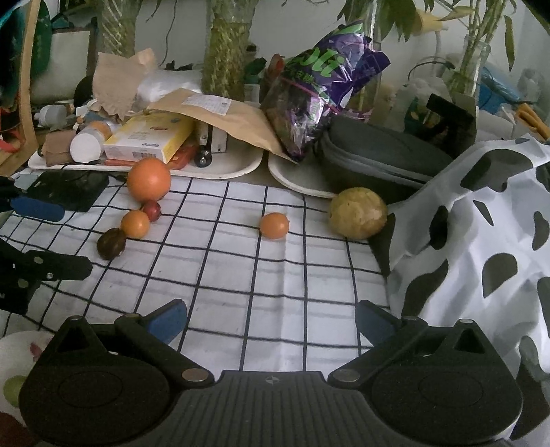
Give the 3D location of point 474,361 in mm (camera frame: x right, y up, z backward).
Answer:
(56, -34, -49)

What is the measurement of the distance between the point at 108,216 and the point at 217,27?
32.3 centimetres

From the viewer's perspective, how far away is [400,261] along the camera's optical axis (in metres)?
0.229

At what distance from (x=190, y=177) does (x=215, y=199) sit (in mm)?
52

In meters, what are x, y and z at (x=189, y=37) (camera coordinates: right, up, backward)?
(-0.298, 0.729, -0.682)

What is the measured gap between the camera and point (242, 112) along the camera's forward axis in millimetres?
313

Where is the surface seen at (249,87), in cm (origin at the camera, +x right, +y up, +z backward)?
(-6.0, 39.7, -59.1)

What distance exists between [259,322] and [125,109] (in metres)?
0.371

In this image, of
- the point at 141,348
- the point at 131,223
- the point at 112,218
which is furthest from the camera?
the point at 112,218

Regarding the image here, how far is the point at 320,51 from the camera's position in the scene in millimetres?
261

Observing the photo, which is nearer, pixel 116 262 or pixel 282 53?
pixel 116 262

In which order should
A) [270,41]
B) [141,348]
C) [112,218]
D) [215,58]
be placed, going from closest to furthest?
[141,348]
[112,218]
[215,58]
[270,41]

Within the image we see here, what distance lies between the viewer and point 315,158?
336 mm

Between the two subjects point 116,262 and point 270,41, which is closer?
point 116,262

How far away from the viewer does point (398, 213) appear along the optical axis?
0.852ft

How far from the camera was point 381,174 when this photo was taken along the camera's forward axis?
0.255m

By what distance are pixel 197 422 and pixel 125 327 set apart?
0.160 ft

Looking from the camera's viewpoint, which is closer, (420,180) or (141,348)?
(141,348)

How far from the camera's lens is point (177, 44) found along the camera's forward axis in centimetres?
69.8

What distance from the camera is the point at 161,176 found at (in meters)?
0.250

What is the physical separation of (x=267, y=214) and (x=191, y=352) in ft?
0.485

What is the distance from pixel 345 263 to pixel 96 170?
0.337 m

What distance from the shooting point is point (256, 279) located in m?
0.223
